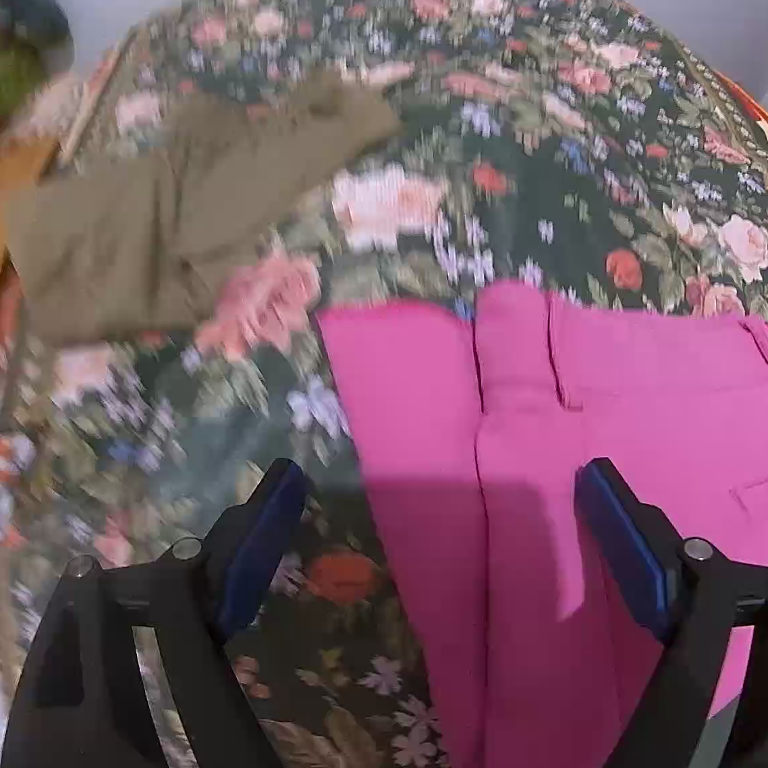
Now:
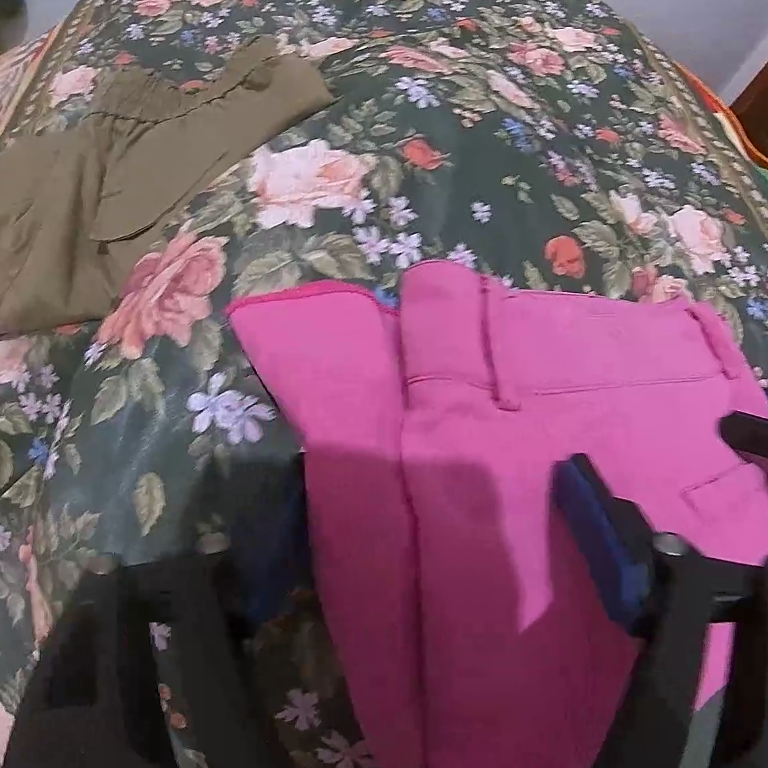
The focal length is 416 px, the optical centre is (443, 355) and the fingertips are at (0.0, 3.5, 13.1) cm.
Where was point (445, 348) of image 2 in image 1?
[516, 359]
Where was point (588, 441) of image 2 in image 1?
[645, 441]
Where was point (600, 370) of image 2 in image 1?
[659, 377]
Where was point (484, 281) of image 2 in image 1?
[550, 302]
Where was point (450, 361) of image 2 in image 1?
[521, 370]
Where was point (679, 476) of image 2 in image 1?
[732, 476]
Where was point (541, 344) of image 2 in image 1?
[605, 350]
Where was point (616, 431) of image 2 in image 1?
[673, 433]
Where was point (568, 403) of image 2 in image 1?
[628, 405]
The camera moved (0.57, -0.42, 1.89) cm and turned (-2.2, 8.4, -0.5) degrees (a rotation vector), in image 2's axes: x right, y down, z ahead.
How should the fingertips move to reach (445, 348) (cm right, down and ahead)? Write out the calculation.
Same point in image 1: (516, 359)
Lens distortion: too large to triangulate
Depth ≈ 12.7 cm
Right of the camera = (x - centre x) · depth / focal length = (445 - 443) · 12.7 / 416 = 0.1 cm
Down from the camera = (y - centre y) · depth / focal length = (348 - 355) · 12.7 / 416 = -0.2 cm
From the fingertips = (right, down, depth) - fingertips = (0.1, -0.2, 12.7) - (0.0, 3.5, 13.1) = (0.1, -3.7, -0.4) cm
Between the fingers? no
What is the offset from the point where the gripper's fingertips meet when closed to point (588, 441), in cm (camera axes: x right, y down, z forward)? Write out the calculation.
Same point in image 1: (645, 441)
Lens distortion: too large to triangulate
Depth ≈ 12.7 cm
Right of the camera ≈ 4.7 cm
Down from the camera ≈ 2.8 cm
From the fingertips = (right, down, depth) - fingertips = (4.7, 2.8, 12.7) - (0.0, 3.5, 13.1) = (4.7, -0.7, -0.4) cm
Between the fingers? maybe
